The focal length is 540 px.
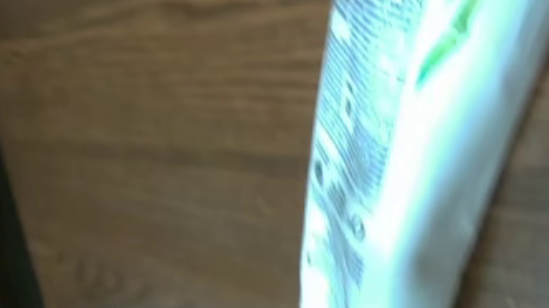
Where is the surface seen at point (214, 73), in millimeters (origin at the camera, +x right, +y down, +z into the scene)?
(-24, -33, 226)

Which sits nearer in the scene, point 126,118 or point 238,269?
point 238,269

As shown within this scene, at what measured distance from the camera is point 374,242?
137mm

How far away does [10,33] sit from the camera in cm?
36.5

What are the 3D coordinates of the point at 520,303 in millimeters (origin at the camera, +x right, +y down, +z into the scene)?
(74, 45, 156)

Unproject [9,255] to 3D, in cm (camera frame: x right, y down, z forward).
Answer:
(-22.8, 8.8, 48.3)

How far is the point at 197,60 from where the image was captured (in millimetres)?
232

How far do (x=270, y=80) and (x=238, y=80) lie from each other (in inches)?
0.71

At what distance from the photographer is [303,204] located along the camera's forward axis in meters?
0.212

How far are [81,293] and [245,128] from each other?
26.9 cm

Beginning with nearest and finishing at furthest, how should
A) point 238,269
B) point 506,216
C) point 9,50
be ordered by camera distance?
point 506,216, point 238,269, point 9,50

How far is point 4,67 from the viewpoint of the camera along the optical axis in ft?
1.285

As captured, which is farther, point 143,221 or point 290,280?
point 143,221

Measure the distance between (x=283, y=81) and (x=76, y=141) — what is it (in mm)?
192

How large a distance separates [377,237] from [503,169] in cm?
4.3

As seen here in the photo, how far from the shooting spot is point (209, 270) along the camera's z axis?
0.278 meters

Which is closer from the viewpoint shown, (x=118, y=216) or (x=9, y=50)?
(x=118, y=216)

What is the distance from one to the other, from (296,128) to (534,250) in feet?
0.304

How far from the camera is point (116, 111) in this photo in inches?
11.64

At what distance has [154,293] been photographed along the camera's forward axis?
0.332 metres

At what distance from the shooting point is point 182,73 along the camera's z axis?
0.797 ft

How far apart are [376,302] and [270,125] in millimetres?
90

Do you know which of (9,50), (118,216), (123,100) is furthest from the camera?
(9,50)
